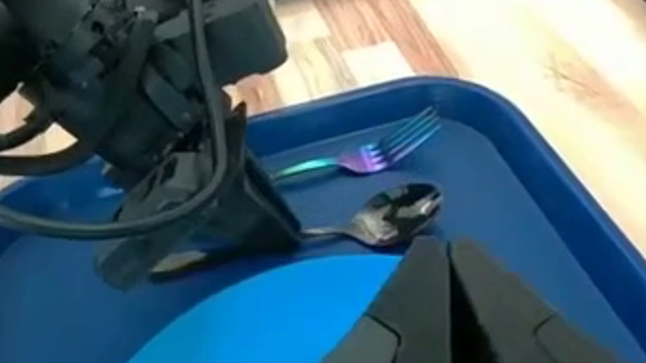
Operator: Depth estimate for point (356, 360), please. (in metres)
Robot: Roughly 0.062 m.
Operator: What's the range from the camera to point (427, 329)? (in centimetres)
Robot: I'd say 6.9 cm.
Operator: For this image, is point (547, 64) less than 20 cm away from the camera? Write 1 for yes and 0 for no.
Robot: 0
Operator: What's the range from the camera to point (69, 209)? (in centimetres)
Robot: Roughly 40.1 cm from the viewpoint.
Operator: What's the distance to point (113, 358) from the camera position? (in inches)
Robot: About 12.8 in.
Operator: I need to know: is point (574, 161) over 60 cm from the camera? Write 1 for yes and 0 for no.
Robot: 0
